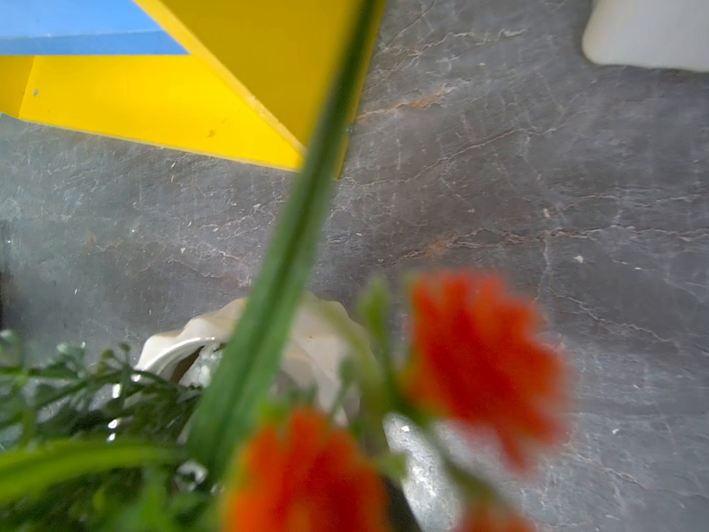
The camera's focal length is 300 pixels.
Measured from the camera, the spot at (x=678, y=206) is 170 mm away.
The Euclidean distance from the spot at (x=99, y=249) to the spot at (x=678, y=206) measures 479 mm.
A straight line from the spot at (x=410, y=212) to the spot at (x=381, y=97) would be 88 mm long.
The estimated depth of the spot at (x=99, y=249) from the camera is 312 mm.
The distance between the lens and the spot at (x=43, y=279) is 341 mm.
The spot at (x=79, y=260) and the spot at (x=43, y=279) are 72 mm apart.
